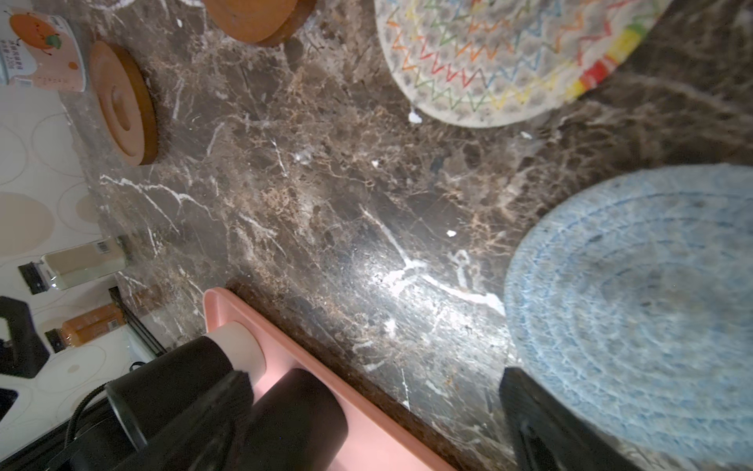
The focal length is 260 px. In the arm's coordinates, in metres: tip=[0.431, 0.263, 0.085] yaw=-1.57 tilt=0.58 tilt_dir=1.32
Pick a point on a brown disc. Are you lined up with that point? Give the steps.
Brown disc: at (119, 85)
Spot straight below the gripper: (438, 293)
Gap right in the picture ≈ -0.335 m
Gap up in the picture ≈ 0.124 m
Picture right, in the arm's axes = (cos(yaw), sin(yaw)) = (cos(-1.57), sin(-1.57)) = (0.001, -1.000)
Picture up, in the arm's axes = (-sin(yaw), cos(yaw)) = (1.000, 0.001)
Move = gap right × picture right + gap up × picture up = -0.335 × (0.001, -1.000) + 0.124 × (1.000, 0.001) = (0.124, 0.335) m
New position = tip + move = (0.431, 0.263) + (0.124, 0.335) = (0.555, 0.598) m
Distance to move = √(0.124² + 0.335²) = 0.357 m
Lined up (within 0.02 m)? 0.357 ≥ 0.02, so no
